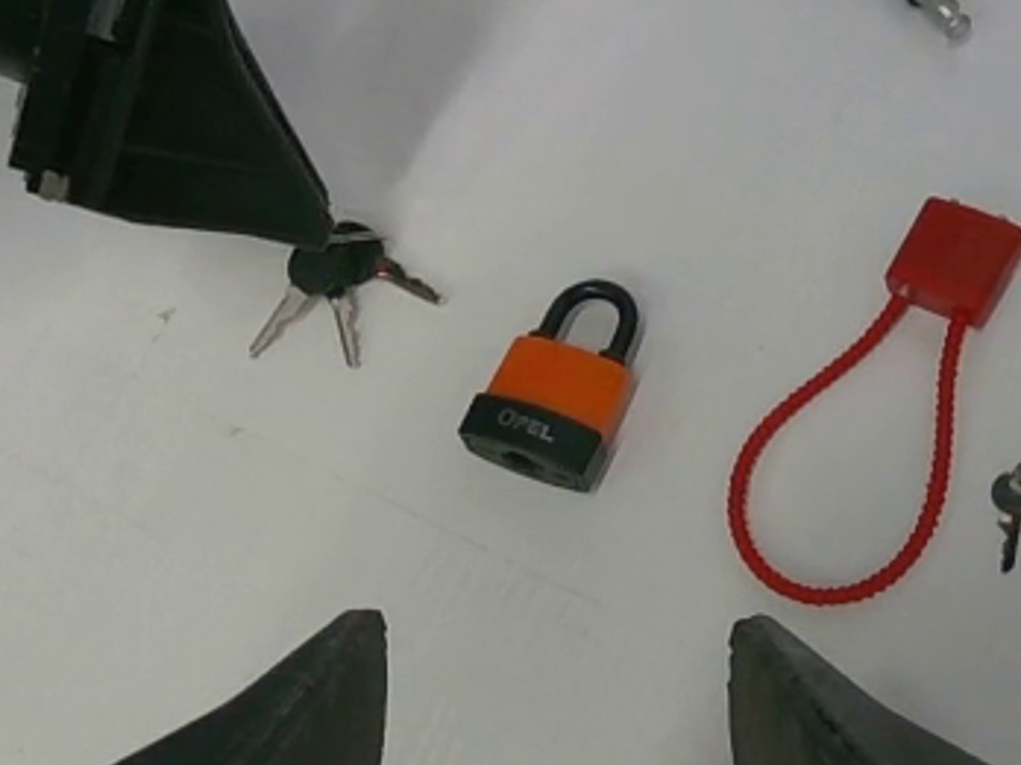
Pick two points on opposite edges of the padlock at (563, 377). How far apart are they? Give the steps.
Physical size ≈ 4.3 cm
Opposite edges: (511, 351), (626, 409)
Size in the image = √((626 - 511)² + (409 - 351)²) = 129 px
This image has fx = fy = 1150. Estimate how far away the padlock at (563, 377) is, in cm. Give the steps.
Distance from the camera = focal length · physical size / size in the image = 1150 · 4.3 / 129 = 38.3 cm
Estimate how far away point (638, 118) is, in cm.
42.3
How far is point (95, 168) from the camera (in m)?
0.325
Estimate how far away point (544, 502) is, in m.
0.379
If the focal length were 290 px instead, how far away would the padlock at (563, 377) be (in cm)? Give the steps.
Distance from the camera = focal length · physical size / size in the image = 290 · 4.3 / 129 = 9.7 cm
